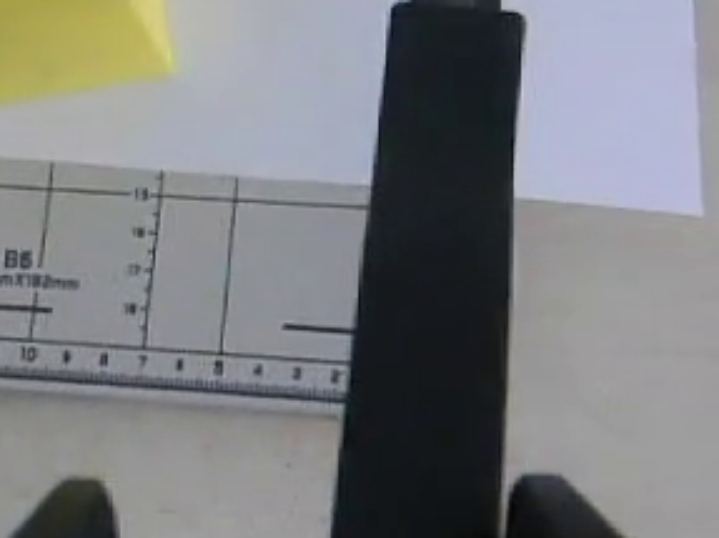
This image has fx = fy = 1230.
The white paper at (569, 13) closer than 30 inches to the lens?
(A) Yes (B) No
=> (A) Yes
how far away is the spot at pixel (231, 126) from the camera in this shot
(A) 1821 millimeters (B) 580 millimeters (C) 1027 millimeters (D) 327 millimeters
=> (D) 327 millimeters
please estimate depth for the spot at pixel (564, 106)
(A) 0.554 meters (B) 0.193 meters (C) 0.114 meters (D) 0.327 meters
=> (D) 0.327 meters
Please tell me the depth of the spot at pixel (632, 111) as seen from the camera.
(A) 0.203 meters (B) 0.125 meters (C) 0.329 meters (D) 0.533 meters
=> (C) 0.329 meters
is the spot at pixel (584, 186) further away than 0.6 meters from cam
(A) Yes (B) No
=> (B) No
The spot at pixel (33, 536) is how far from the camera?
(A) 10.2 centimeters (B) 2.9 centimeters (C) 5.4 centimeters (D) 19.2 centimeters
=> (A) 10.2 centimeters
